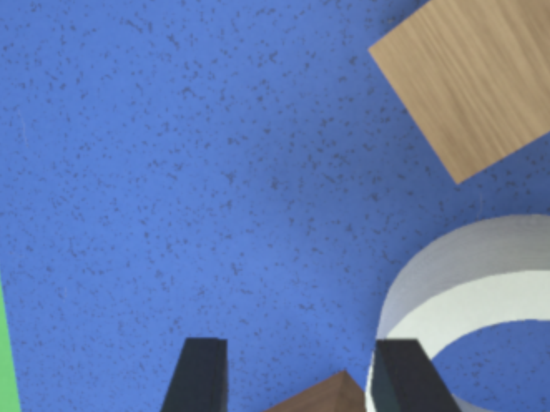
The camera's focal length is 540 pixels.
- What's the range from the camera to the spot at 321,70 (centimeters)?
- 20.6 centimeters
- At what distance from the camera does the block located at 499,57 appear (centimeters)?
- 14.7 centimeters
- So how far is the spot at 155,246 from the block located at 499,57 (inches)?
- 6.5 inches
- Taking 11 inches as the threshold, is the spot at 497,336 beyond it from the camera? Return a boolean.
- False
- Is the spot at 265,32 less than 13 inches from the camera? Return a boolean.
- True
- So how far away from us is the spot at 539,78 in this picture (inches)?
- 5.8 inches
